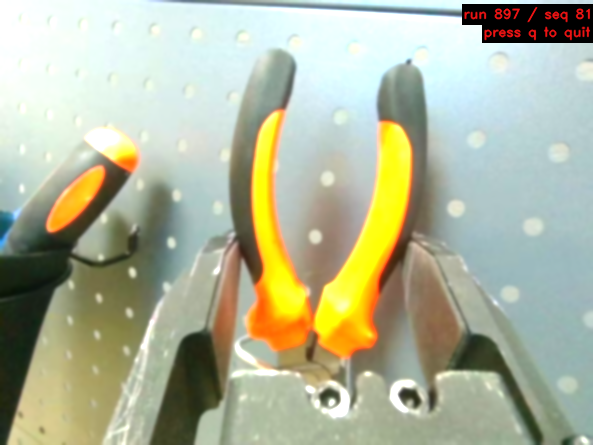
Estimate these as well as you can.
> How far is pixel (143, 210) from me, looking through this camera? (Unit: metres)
Estimated at 0.196 m.
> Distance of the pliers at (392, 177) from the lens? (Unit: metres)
Roughly 0.120 m.
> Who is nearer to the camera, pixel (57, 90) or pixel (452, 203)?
Pixel (452, 203) sits closer.
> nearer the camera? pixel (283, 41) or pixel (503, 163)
Pixel (503, 163), it seems.
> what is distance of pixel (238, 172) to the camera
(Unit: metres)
0.119 m or so.
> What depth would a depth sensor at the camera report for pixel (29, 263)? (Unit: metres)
Approximately 0.139 m.
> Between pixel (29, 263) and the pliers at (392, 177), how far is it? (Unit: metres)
I get 0.137 m.
